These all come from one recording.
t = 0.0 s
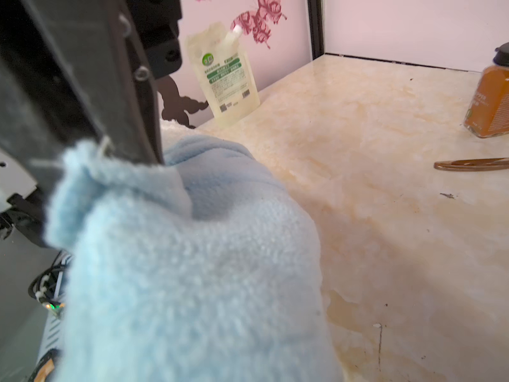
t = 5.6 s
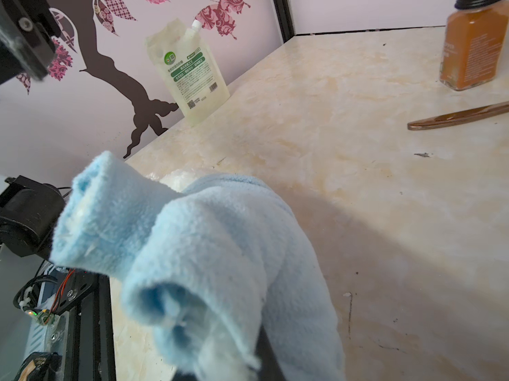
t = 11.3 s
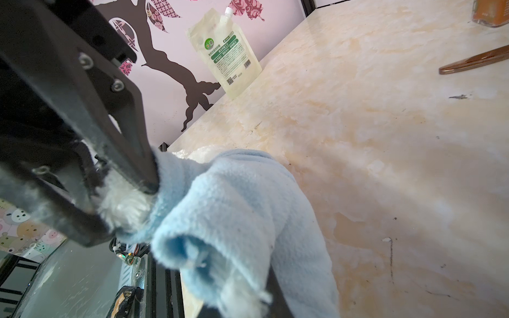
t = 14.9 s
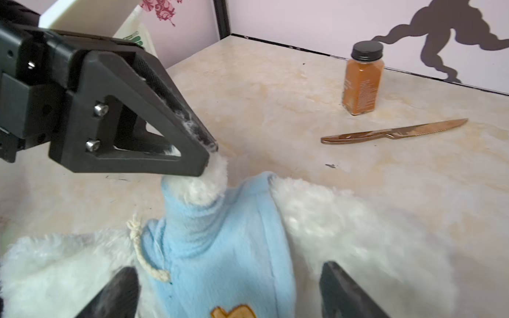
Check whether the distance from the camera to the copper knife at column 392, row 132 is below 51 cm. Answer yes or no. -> yes
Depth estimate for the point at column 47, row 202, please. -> Around 37.7 cm.
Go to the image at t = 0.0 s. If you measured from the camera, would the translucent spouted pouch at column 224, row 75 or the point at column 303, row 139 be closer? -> The point at column 303, row 139 is the nearer one.
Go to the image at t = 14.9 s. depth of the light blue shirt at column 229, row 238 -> The camera is 16.9 cm from the light blue shirt at column 229, row 238.
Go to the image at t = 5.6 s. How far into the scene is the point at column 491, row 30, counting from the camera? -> It's roughly 28.3 cm from the lens.
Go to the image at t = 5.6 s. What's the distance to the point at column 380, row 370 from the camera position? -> Estimated at 18.6 cm.
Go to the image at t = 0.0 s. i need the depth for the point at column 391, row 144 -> 35.4 cm.
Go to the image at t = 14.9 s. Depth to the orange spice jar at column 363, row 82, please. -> The orange spice jar at column 363, row 82 sits about 40.1 cm away.
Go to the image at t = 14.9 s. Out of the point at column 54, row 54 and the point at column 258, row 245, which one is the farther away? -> That would be the point at column 258, row 245.
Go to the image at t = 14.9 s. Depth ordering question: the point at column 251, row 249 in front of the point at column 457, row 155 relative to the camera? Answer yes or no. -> yes
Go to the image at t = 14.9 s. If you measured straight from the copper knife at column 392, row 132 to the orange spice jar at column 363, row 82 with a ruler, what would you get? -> Roughly 8.4 cm in a straight line.
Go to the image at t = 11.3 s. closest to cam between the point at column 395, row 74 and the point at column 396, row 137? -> It's the point at column 396, row 137.
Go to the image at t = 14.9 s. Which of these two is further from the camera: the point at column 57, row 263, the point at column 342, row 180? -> The point at column 342, row 180 is deeper.
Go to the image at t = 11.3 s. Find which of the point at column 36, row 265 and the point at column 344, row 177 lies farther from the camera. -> The point at column 36, row 265 is further.
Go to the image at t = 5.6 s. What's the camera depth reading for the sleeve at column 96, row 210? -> 7.3 cm from the camera.
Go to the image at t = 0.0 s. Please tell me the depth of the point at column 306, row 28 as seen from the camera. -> Around 69.6 cm.
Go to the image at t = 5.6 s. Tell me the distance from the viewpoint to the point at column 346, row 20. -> Depth: 60.9 cm.
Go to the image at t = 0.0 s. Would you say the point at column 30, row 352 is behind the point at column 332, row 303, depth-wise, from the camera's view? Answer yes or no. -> yes
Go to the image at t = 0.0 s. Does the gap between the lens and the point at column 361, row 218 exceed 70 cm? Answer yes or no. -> no
